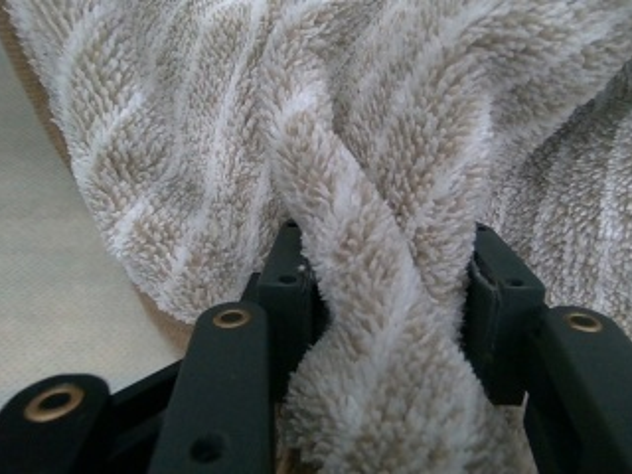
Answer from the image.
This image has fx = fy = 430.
**What distance is the beige striped towel at (394, 149) from the camera at? (Unit: centimeters) Answer in JSON.**
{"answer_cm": 8.4}

**Could you estimate how far the point at (405, 113) is from the camera? (Unit: centimeters) Answer in JSON.**
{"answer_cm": 8.2}

**Which is further into the scene, the point at (459, 141) or the point at (222, 38)? Answer in JSON.**
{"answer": "point at (222, 38)"}

